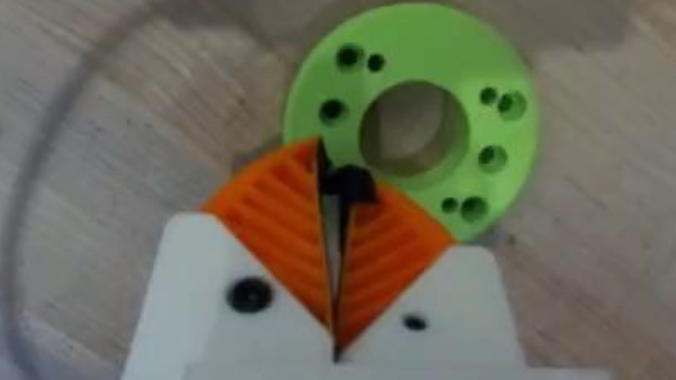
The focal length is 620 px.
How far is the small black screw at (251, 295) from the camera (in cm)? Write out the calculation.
Actual size ~ 1.0 cm
Edges: (227, 295), (272, 295)
Apparent size = 272 - 227 = 45 px
Depth = focal length * actual size / apparent size = 620 * 1.0 / 45 = 13.8 cm
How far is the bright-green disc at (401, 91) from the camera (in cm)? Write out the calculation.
Actual size ~ 8.4 cm
Edges: (318, 44), (531, 164)
Apparent size = sqrt((531 - 318)**2 + (164 - 44)**2) = 244 px
Depth = focal length * actual size / apparent size = 620 * 8.4 / 244 = 21.3 cm
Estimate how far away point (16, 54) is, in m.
0.21
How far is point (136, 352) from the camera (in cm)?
12.5
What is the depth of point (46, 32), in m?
0.21
